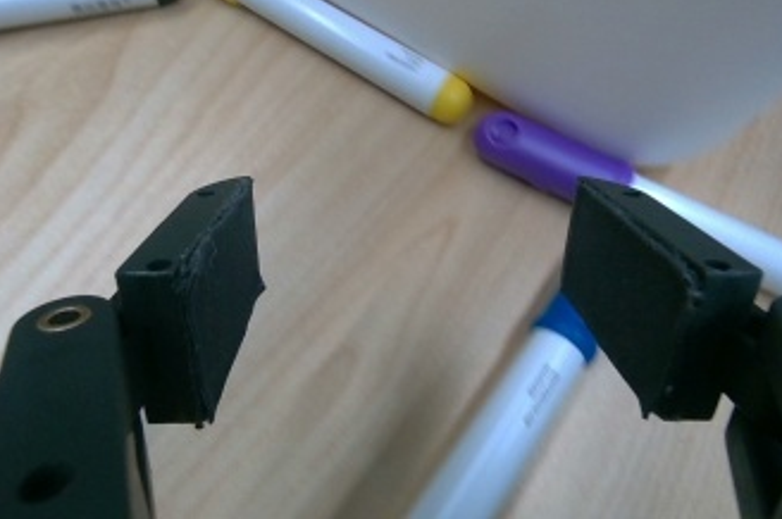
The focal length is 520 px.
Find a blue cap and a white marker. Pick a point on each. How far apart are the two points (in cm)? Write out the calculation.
Blue cap: pixel (559, 320), depth: about 14.0 cm
White marker: pixel (447, 96), depth: about 16.0 cm
Difference across the image: about 7.2 cm
Depth difference = 16.0 - 14.0 = 2.0 cm
Distance = sqrt(difference across the image^2 + depth difference^2) = sqrt(7.2^2 + 2.0^2) = 7.5 cm
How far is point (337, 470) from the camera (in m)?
0.124
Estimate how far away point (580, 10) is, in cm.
12.4
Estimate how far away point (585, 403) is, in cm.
13.7
